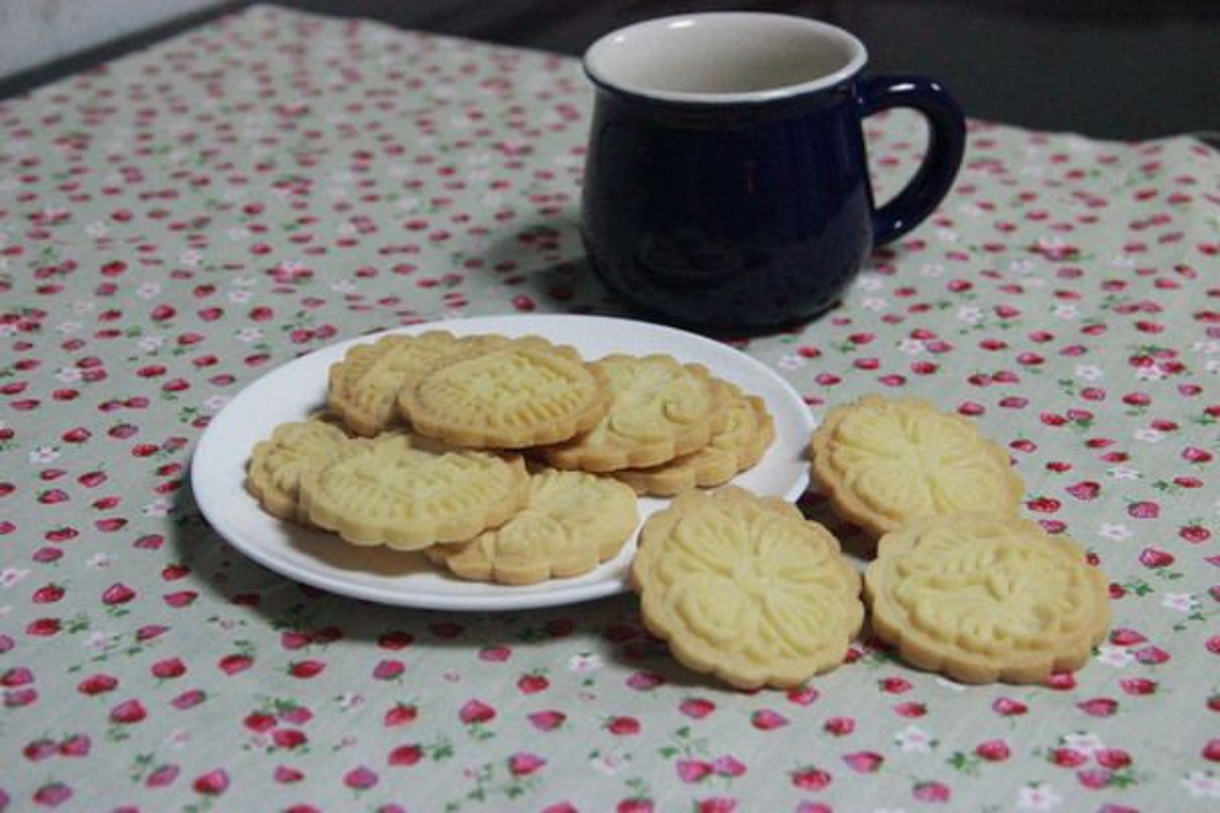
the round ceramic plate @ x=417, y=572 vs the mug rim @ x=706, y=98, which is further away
the mug rim

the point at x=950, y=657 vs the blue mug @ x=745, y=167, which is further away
the blue mug @ x=745, y=167

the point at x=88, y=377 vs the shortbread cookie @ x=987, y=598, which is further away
the point at x=88, y=377

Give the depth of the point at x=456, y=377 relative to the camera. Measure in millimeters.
about 565 mm

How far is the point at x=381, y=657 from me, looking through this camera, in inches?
about 21.0 in

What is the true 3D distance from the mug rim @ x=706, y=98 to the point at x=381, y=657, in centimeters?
about 19.3 cm

